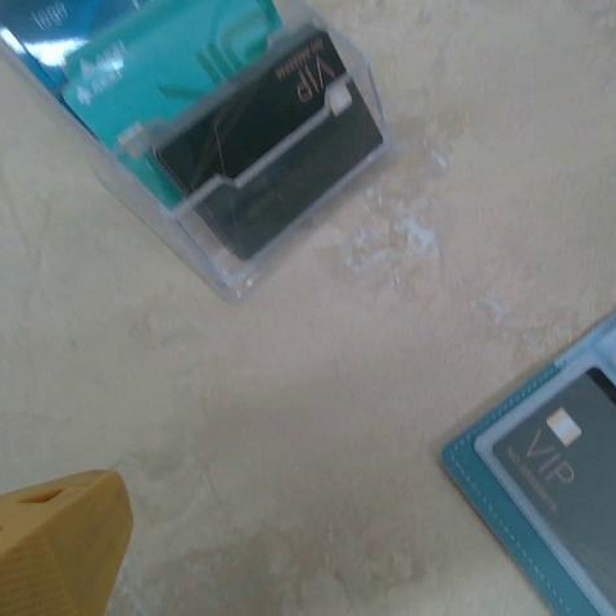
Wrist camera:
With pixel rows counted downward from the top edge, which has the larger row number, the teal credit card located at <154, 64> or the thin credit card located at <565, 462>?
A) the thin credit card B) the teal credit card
A
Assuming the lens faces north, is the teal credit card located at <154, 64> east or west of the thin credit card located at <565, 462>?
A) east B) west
B
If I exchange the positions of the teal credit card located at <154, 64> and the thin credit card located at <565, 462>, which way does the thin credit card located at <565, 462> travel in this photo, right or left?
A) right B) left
B
